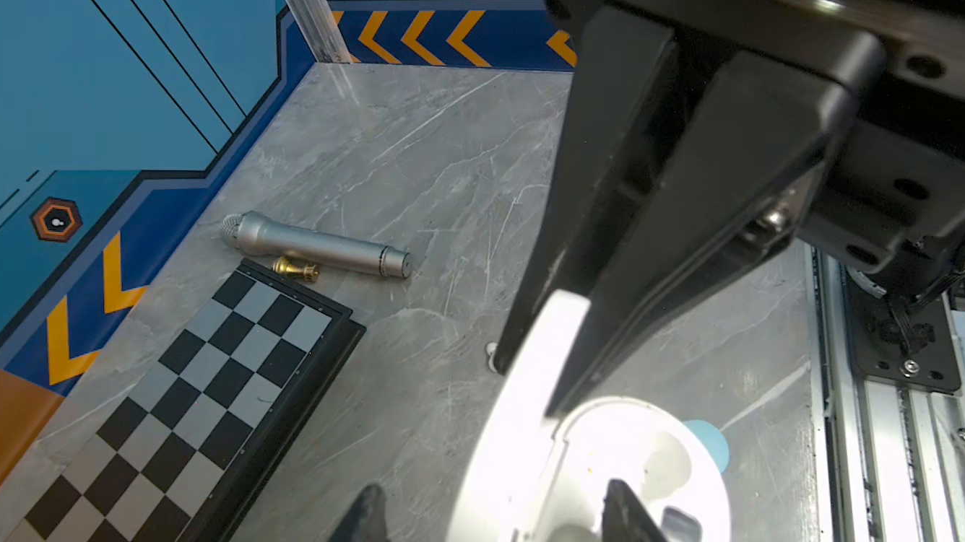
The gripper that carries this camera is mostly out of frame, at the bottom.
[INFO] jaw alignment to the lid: right: 0.2 cm; up: 1.6 cm
